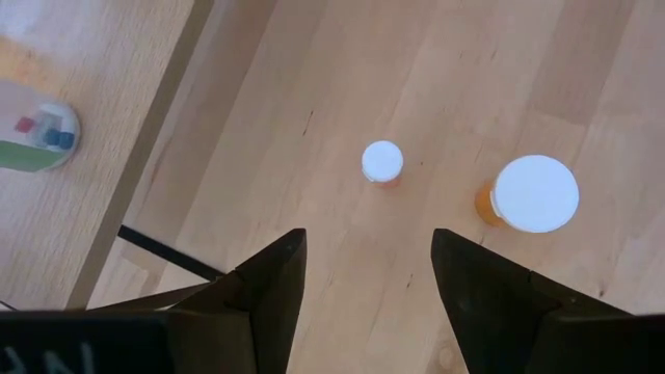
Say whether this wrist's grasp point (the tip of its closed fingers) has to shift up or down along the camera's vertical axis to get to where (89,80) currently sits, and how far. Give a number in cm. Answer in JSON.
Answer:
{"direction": "up", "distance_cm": 7.2}

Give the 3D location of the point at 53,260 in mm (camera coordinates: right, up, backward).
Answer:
(-127, -31, -150)

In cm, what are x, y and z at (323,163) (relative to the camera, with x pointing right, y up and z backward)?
(-1.0, 2.4, -29.0)

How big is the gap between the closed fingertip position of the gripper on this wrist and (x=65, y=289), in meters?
0.14

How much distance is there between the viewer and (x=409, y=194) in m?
0.28

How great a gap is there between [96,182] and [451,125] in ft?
0.80

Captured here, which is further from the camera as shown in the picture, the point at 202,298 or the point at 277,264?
the point at 277,264

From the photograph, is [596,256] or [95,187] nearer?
[95,187]

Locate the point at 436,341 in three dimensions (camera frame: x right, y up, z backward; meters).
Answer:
(0.078, -0.115, -0.257)

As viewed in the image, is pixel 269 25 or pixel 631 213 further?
pixel 269 25

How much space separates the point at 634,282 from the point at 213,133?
356 mm

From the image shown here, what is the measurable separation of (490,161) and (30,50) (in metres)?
0.30

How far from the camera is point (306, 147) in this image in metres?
0.29

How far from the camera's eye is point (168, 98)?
0.528 feet

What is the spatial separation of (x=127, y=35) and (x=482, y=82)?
252mm

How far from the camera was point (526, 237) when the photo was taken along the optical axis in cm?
25.6

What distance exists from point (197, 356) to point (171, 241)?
0.28 m

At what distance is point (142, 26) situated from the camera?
0.16 metres

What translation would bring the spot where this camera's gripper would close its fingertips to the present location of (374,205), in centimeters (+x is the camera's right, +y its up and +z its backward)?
(2.2, 0.8, -16.8)

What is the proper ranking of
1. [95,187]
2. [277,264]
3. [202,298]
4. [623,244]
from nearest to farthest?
[202,298]
[277,264]
[95,187]
[623,244]

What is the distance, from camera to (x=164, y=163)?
0.31 metres

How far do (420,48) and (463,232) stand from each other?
161 millimetres

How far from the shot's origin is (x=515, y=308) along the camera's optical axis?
0.210 feet

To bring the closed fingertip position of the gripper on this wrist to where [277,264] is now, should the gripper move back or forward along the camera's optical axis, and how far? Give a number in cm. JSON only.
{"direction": "back", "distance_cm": 2.5}

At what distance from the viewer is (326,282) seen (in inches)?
10.85

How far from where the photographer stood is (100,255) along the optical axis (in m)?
0.15

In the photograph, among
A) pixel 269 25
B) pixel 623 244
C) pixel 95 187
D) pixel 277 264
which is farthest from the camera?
pixel 269 25
